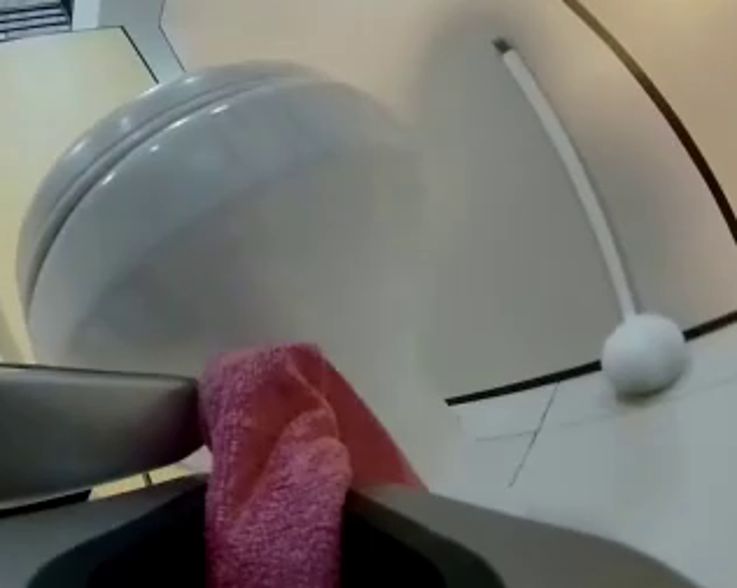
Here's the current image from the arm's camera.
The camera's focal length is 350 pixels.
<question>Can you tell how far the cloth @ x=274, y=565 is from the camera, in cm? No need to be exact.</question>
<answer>7cm</answer>
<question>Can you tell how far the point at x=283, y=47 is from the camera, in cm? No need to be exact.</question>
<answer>71cm</answer>
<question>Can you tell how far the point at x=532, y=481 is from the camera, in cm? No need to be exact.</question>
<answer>37cm</answer>
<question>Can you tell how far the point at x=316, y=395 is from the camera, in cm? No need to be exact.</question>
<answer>10cm</answer>
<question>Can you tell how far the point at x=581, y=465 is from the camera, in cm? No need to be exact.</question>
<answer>35cm</answer>
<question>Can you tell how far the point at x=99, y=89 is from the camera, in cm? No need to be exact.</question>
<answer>81cm</answer>
